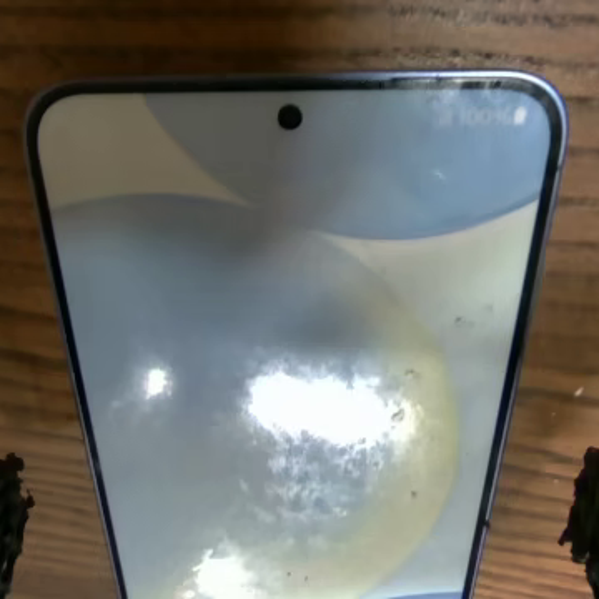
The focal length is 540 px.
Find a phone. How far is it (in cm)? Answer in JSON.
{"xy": [297, 218], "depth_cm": 8.1}
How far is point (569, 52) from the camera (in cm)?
7.7
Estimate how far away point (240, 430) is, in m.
0.097
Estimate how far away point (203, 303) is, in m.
0.087
